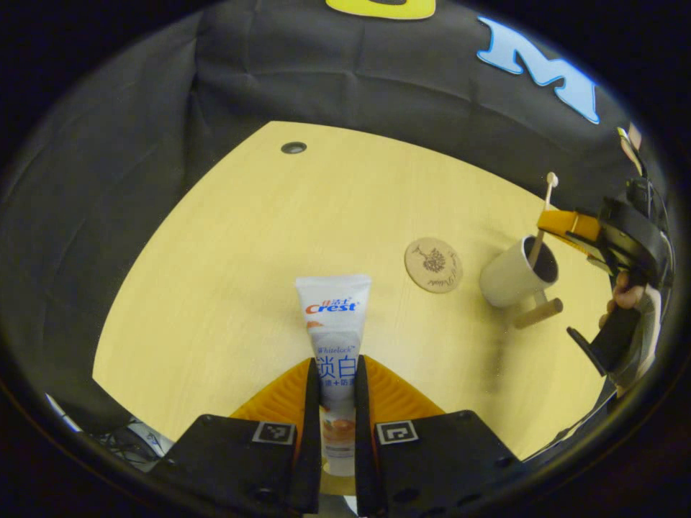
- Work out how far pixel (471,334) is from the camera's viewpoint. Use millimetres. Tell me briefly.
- The z-distance from the camera to pixel (471,334) is 268 mm.
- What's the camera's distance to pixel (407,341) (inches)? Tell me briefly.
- The estimated depth of pixel (407,341) from the camera is 10.2 in.
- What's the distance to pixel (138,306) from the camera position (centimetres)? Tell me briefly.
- The estimated depth of pixel (138,306) from the camera is 22.7 cm.
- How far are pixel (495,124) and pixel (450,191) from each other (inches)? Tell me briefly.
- The direct distance between pixel (495,124) and pixel (450,191) works out to 15.4 in.
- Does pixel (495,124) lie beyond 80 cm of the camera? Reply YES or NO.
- NO.
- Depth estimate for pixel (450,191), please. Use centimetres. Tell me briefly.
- The estimated depth of pixel (450,191) from the camera is 41.0 cm.
